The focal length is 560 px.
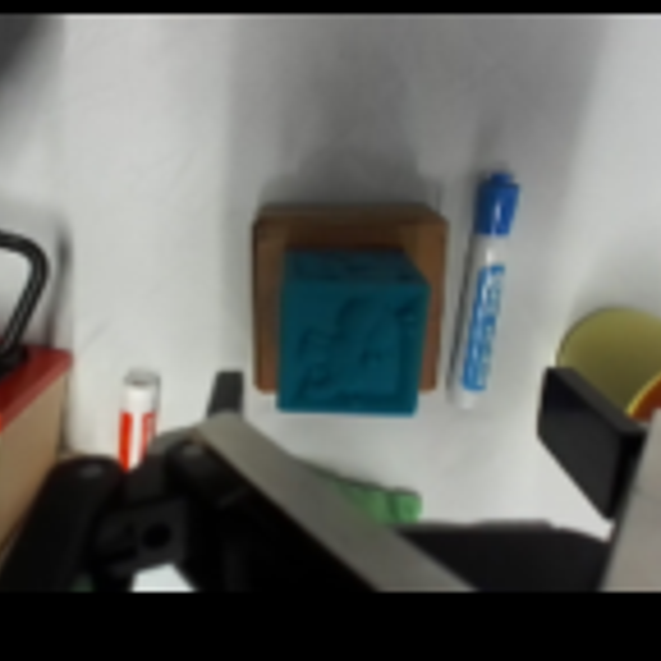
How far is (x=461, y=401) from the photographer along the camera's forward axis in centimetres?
30.8

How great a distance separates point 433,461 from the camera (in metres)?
0.332

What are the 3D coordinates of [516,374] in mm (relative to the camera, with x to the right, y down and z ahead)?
(102, 24, 318)

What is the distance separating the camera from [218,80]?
254mm

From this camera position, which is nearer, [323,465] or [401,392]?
[401,392]

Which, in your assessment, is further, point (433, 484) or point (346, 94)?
point (433, 484)

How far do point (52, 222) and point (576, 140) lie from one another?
0.263 metres

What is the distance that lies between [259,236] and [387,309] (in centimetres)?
7.2

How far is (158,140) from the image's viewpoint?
10.27 inches

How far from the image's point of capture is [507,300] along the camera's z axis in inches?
11.93

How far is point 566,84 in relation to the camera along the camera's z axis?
10.54 inches

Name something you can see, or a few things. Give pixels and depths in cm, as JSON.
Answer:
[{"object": "yellow-and-orange roll", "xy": [649, 364], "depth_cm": 25.9}, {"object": "blue cube", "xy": [351, 332], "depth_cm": 20.8}, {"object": "blue marker", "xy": [484, 282], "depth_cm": 28.6}, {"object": "wooden block", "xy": [351, 227], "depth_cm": 24.7}]

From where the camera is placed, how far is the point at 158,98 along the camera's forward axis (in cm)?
25.4

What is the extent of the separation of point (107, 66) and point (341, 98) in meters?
0.111

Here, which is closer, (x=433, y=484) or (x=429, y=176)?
(x=429, y=176)

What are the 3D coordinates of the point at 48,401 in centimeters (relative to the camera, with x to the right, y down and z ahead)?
(-14.4, 3.6, 27.2)

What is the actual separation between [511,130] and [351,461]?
0.645 ft

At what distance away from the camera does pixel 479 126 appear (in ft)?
0.890
